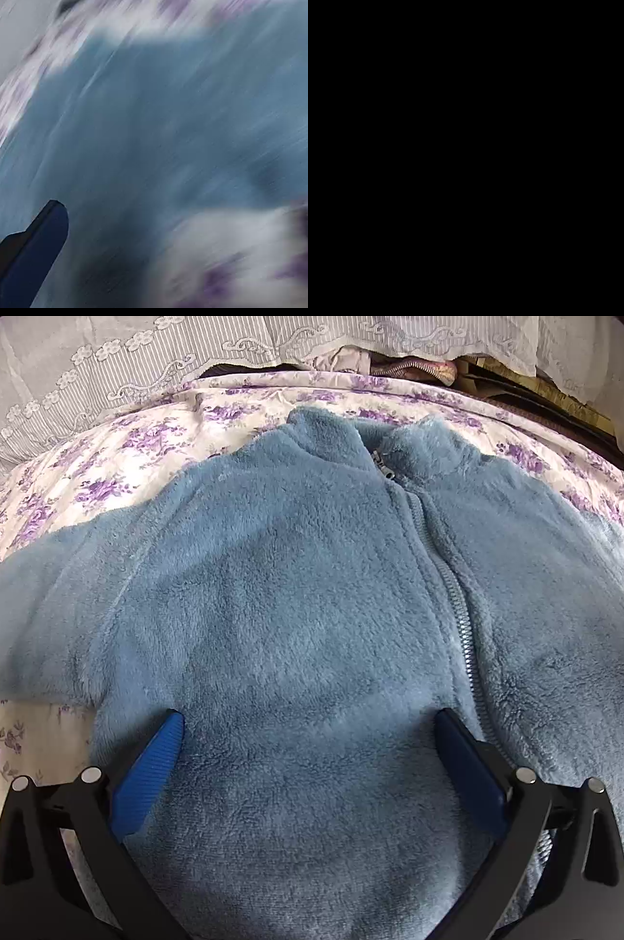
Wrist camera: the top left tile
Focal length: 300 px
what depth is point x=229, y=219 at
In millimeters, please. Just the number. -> 110
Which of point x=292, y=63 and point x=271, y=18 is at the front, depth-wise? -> point x=292, y=63
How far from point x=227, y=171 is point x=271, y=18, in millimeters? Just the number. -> 90
